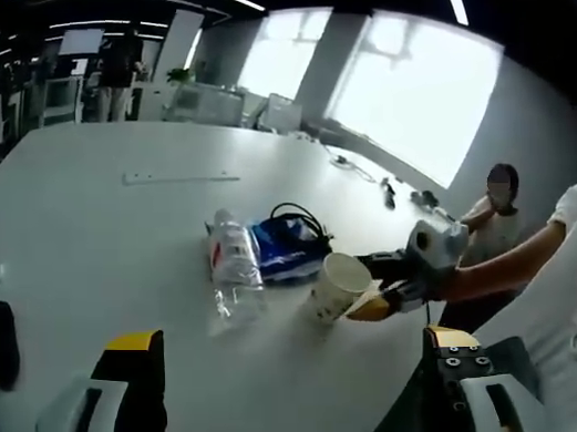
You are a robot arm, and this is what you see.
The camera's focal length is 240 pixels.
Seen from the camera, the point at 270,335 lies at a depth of 10 in.
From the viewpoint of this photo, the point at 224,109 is 76 in away.
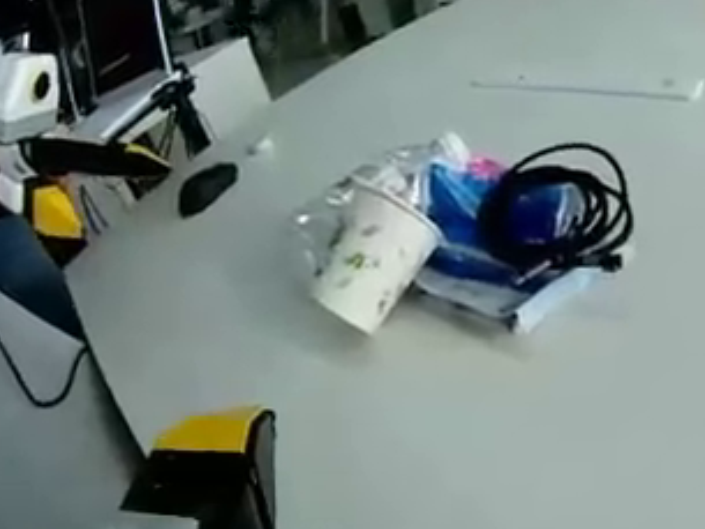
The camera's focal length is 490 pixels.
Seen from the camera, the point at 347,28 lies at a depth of 180 in.
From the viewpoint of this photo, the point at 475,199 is 14 in away.
